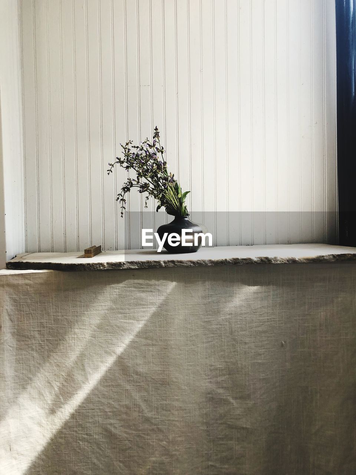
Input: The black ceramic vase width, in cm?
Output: 11.3
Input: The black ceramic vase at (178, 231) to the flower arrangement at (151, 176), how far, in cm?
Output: 15.3
